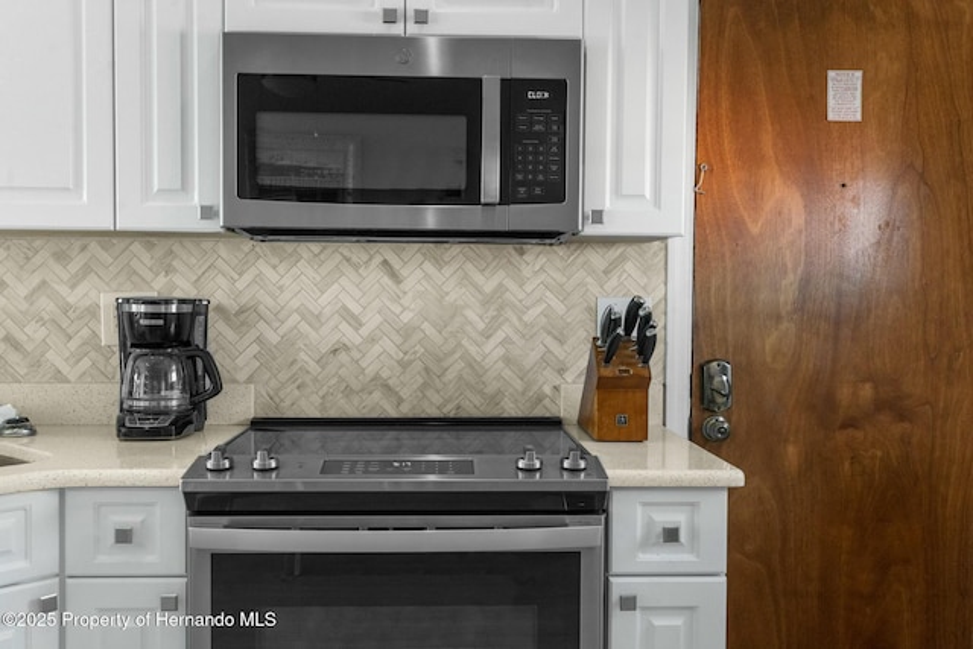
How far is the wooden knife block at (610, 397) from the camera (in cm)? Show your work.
Opposite edges: (625, 339), (624, 442)
True span ≈ 23.8 cm
Span in pixels = √((625 - 624)² + (442 - 339)²) = 103 px
Focal length ≈ 900 px
Distance = focal length × true span / span in pixels = 900 × 23.8 / 103 = 208.0 cm
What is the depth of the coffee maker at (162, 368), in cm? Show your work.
Opposite edges: (168, 296), (168, 440)
True span ≈ 33.6 cm
Span in pixels = 440 - 296 = 144 px
Distance = focal length × true span / span in pixels = 900 × 33.6 / 144 = 210.0 cm
